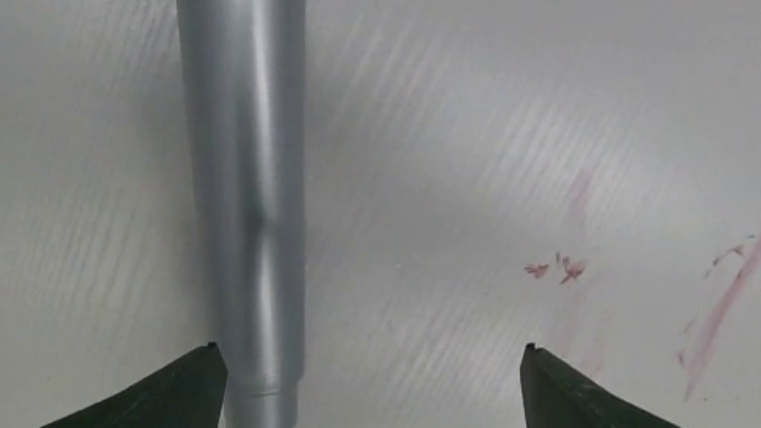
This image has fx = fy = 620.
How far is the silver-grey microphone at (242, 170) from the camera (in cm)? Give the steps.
Physical size ~ 3.2 cm
Opposite edges: (194, 170), (303, 170)
Size in the image = 303 - 194 = 109 px
Depth = focal length * physical size / size in the image = 620 * 3.2 / 109 = 18.2 cm
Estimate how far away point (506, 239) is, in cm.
23.2
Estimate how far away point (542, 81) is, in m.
0.21
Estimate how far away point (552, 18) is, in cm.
20.9
